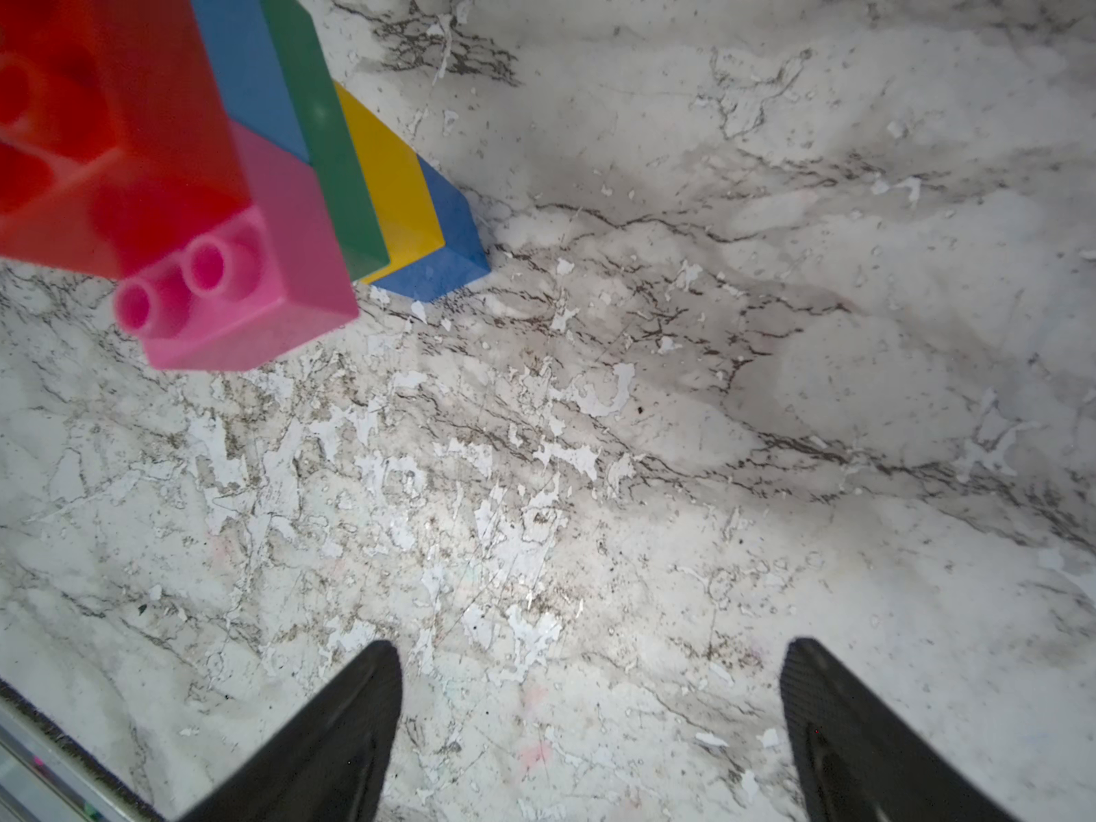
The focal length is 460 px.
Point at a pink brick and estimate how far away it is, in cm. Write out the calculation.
Pixel: (249, 292)
Edges: (190, 369), (319, 184)
Apparent size = √((319 - 190)² + (369 - 184)²) = 226 px
Actual size ≈ 3.8 cm
Distance from the camera = focal length · actual size / apparent size = 460 · 3.8 / 226 = 7.7 cm
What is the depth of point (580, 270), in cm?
18.2
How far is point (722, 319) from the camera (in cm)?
17.3
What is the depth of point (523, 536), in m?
0.192
